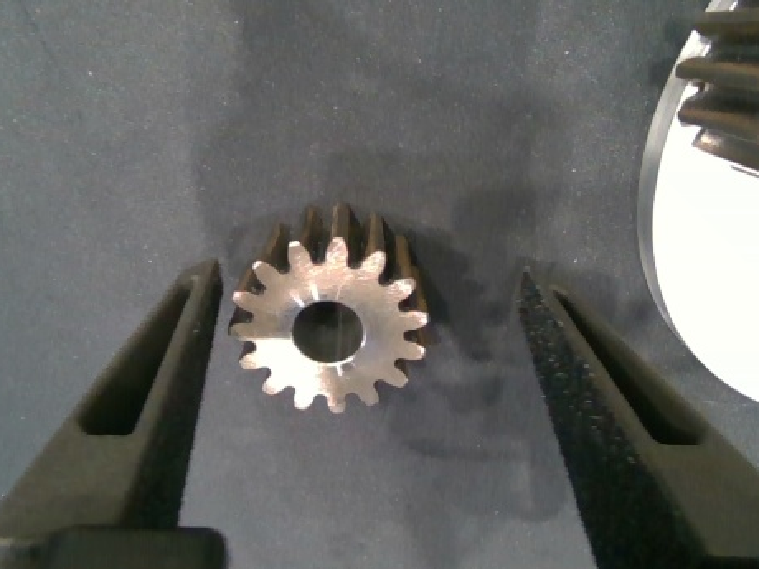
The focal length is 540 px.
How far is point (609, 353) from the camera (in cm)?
9.8
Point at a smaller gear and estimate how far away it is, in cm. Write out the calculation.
Location: (329, 330)
Opposite edges: (234, 334), (417, 286)
Size in the image = sqrt((417 - 234)^2 + (334 - 286)^2) = 189 px
True size ≈ 3.9 cm
Distance = focal length * true size / size in the image = 540 * 3.9 / 189 = 11.1 cm
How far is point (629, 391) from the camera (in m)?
0.091
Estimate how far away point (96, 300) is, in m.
0.145
